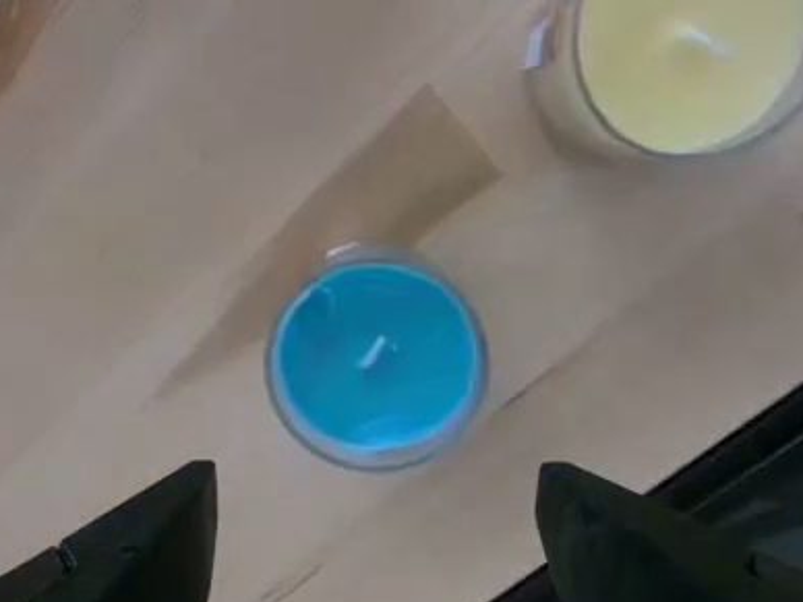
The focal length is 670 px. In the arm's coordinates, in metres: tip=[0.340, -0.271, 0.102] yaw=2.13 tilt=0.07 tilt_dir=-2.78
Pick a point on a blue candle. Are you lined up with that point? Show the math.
Blue candle: at (377, 356)
Going straight down, the gripper lands at: (354, 391)
Gap right in the image ≈ 0.006 m
Gap up in the image ≈ 0.009 m
Image right, in the arm's axes = (cos(yaw), sin(yaw)) = (cos(2.13), sin(2.13)) = (-0.531, 0.848)
Image up, in the arm's axes = (-sin(yaw), cos(yaw)) = (-0.848, -0.531)
Move = gap right * image right + gap up * image up = 0.006 * (-0.531, 0.848) + 0.009 * (-0.848, -0.531) = (-0.011, 0.000) m
New position = tip + move = (0.340, -0.271) + (-0.011, 0.000) = (0.329, -0.271) m
Distance to move = sqrt((-0.011)^2 + 0.000^2) = 0.011 m
Lined up (within 0.02 m)? 0.011 < 0.02, so yes
